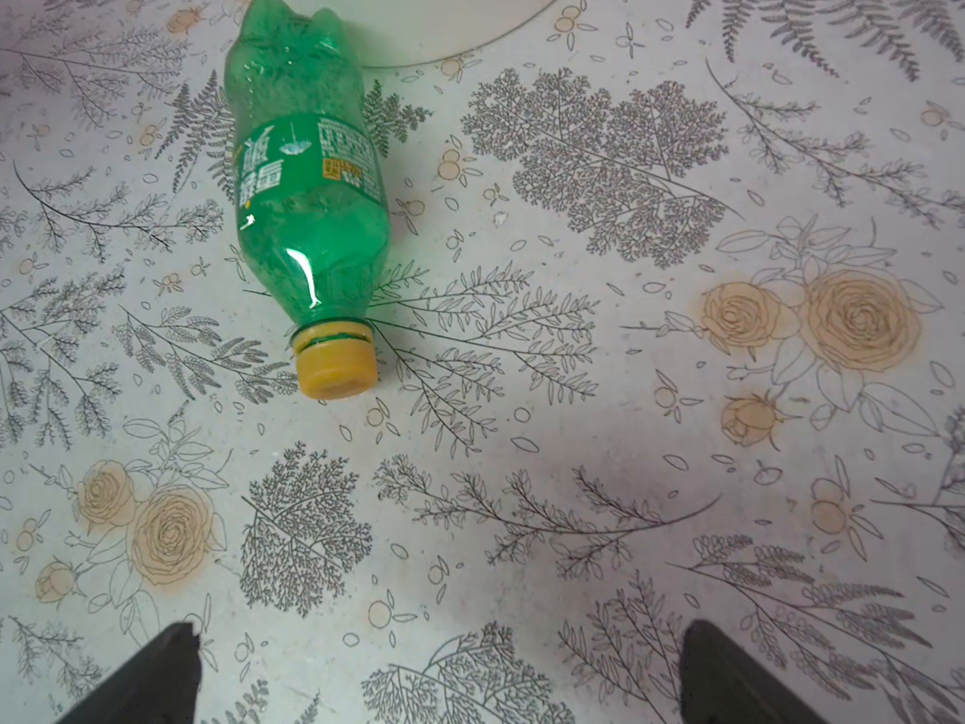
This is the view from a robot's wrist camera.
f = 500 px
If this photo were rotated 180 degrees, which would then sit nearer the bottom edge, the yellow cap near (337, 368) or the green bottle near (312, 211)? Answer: the green bottle
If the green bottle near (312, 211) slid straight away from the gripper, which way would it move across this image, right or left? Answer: left
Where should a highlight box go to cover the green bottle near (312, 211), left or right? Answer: left
